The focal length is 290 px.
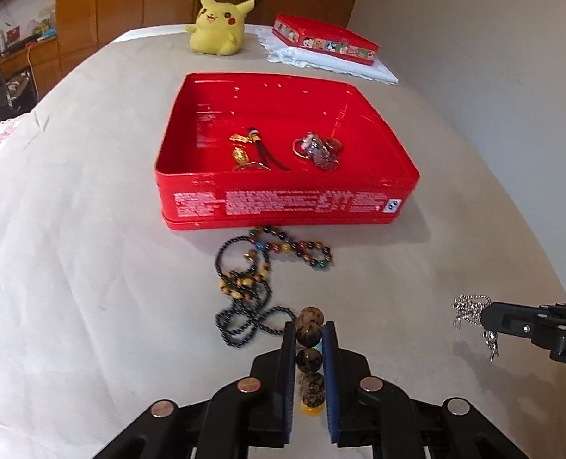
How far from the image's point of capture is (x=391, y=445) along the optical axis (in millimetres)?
45

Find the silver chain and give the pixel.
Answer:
(470, 308)

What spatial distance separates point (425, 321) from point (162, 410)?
244mm

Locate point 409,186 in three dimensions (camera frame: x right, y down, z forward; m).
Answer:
(0.123, -0.045, 0.260)

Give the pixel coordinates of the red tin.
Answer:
(285, 206)

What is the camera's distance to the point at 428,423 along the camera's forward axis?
55 millimetres

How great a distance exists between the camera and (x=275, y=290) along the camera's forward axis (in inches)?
9.25

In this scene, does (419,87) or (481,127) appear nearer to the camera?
(481,127)

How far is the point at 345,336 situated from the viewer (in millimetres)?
215

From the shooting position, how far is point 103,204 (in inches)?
10.30

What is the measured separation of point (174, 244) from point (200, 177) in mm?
72

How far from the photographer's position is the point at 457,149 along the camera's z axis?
0.492 meters

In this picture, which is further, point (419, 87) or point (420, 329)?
point (419, 87)

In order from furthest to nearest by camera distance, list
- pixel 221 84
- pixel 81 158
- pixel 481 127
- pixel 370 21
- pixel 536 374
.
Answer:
pixel 370 21
pixel 481 127
pixel 221 84
pixel 81 158
pixel 536 374

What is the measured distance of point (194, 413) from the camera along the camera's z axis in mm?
65

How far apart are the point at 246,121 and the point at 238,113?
0.024 metres

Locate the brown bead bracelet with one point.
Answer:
(311, 359)

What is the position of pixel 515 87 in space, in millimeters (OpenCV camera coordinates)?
(898, -610, 739)

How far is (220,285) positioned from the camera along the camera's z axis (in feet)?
0.743

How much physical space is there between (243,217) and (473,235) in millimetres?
303
